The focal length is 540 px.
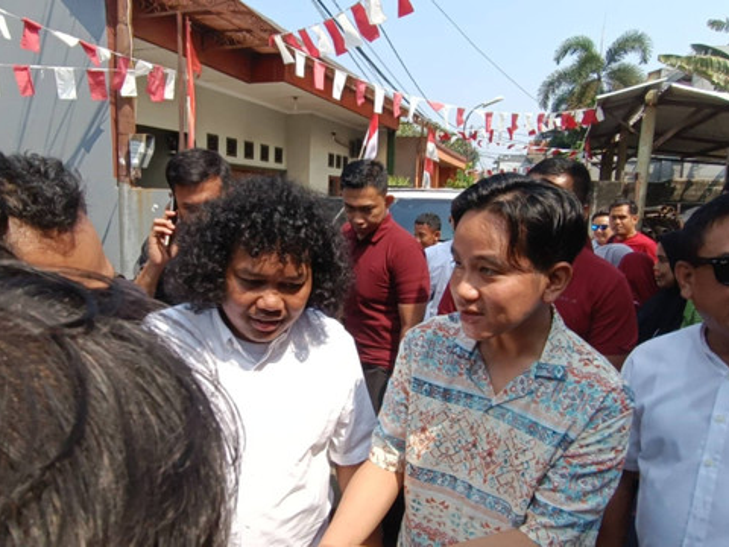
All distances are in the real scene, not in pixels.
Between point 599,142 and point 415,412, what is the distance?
36.0 ft

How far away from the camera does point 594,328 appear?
213cm

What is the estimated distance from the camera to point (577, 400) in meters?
1.10

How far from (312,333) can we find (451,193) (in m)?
4.92

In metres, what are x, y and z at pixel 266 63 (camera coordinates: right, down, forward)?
(-1.64, -3.53, 9.10)

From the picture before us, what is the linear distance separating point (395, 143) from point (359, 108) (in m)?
5.35

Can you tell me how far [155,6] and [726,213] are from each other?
7.28m

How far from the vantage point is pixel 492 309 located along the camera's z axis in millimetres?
1164

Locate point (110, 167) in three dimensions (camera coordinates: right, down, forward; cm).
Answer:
(-316, -131, 673)

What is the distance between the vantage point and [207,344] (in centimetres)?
141

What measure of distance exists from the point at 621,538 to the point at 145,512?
4.64 feet

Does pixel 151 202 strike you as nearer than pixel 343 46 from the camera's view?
No

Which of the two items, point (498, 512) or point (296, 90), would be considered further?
point (296, 90)

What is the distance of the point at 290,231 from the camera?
1.47m

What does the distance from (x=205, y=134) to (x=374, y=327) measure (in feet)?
26.1

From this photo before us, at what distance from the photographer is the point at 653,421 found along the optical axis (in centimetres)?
144

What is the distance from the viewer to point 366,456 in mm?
1479

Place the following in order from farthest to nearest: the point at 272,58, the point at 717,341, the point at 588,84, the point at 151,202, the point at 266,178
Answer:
the point at 588,84 → the point at 272,58 → the point at 151,202 → the point at 266,178 → the point at 717,341

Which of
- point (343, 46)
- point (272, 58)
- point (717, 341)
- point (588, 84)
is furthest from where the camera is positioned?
point (588, 84)

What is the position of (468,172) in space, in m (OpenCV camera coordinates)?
(4.65, -4.52, 24.35)

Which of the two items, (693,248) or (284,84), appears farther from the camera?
(284,84)

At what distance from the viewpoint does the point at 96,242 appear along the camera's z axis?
1484 millimetres

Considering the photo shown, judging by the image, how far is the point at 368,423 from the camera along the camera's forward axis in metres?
1.50
